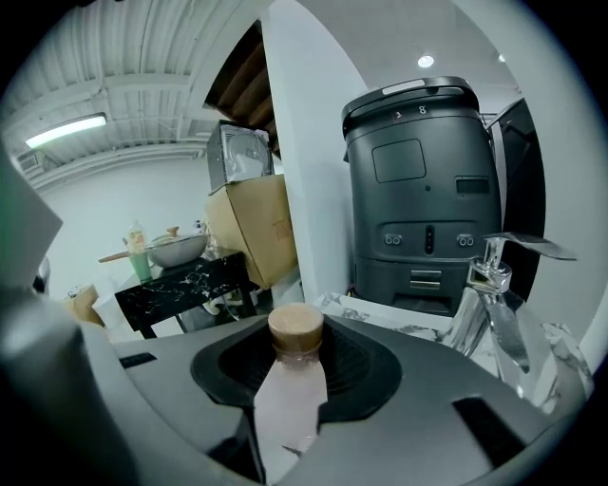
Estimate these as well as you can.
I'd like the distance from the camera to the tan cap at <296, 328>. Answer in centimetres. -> 8.0 centimetres
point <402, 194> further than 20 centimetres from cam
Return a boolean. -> True
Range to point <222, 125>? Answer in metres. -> 1.010 metres
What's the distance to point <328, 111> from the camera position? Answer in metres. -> 0.684 metres
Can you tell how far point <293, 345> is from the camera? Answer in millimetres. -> 80 millimetres
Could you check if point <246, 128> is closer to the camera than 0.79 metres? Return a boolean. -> False
